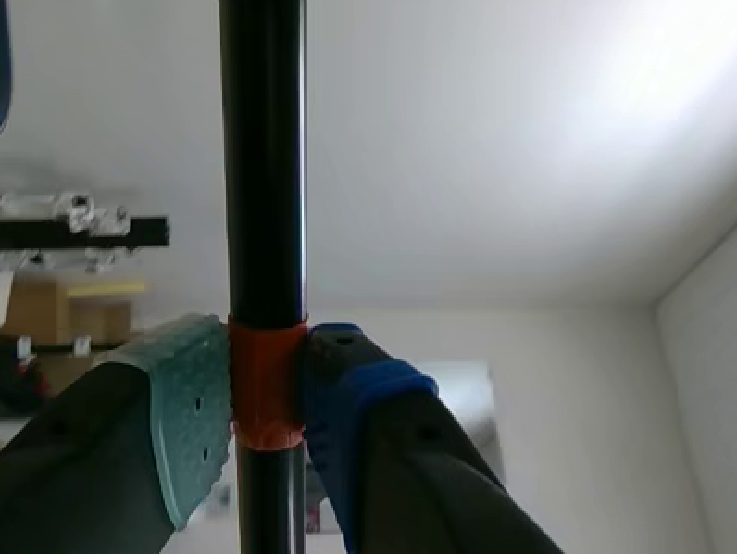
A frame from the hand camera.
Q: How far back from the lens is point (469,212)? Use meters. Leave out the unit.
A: 2.24
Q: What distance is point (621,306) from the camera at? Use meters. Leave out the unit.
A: 2.95
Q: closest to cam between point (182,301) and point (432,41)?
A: point (432,41)
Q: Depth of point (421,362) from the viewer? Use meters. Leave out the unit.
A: 2.82
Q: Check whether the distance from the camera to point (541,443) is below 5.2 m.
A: Yep
